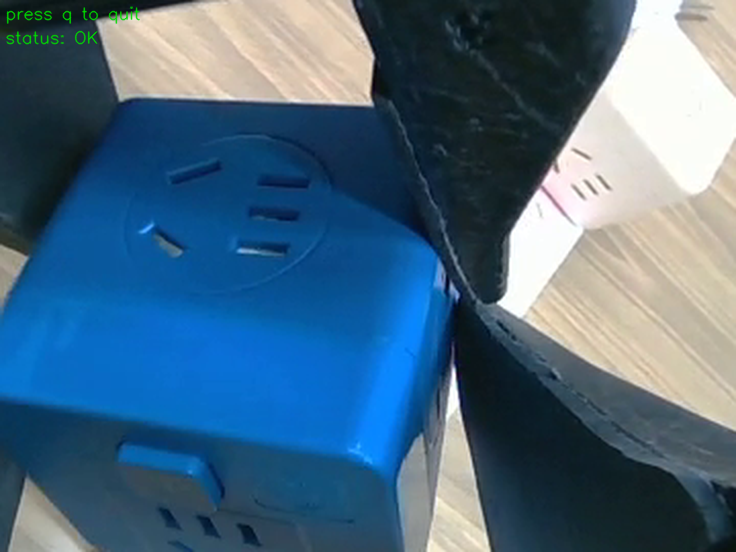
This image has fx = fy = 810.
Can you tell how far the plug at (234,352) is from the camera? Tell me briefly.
9.8 cm from the camera.

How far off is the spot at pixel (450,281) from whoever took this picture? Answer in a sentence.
It's about 12.1 cm away.

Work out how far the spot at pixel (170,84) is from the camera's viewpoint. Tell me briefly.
Approximately 29.5 cm.

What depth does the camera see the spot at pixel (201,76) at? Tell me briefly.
Estimated at 30.3 cm.

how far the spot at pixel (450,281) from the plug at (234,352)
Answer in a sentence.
That's roughly 3.7 cm.

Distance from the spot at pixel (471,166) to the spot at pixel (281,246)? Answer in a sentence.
They're about 3.0 cm apart.

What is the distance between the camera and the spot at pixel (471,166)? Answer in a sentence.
It's roughly 9.0 cm from the lens.

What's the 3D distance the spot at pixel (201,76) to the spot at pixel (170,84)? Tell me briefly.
Roughly 1.4 cm in a straight line.

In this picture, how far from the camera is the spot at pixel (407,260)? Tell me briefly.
Close to 10.5 cm.

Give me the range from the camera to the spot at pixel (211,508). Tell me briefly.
Roughly 10.7 cm.

